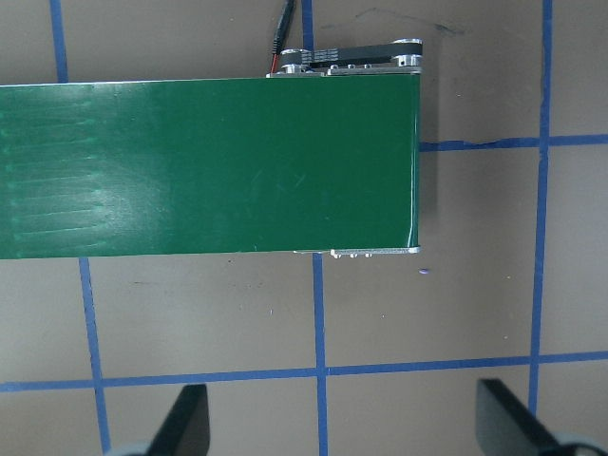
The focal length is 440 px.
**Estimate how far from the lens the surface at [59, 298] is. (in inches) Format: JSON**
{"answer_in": 18.3}

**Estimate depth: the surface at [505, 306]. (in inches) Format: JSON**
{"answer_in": 18.8}

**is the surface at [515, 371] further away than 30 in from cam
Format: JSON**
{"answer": false}

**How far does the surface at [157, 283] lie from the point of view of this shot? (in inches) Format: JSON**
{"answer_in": 18.3}

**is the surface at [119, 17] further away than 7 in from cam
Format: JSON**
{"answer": true}

